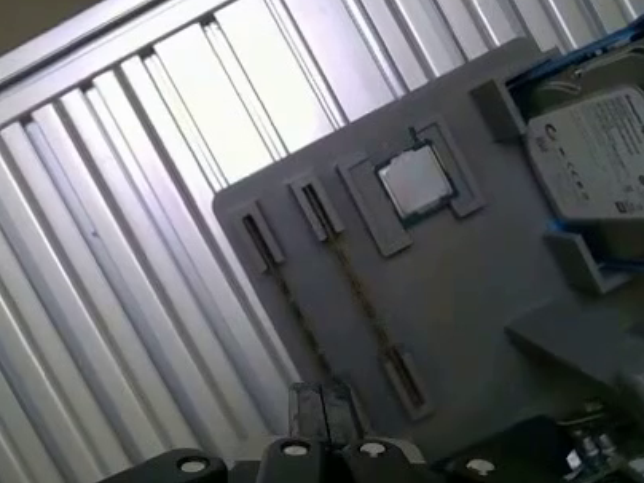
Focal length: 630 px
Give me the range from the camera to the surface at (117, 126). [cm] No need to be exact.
I'd say 35 centimeters.
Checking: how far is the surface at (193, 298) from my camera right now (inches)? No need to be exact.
14 inches or so.
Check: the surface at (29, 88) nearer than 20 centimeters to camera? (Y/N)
N.
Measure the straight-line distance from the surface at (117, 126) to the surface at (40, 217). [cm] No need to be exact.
About 7 centimeters apart.
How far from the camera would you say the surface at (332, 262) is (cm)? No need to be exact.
That's 36 centimeters.
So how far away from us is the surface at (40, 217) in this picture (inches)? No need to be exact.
Around 14 inches.
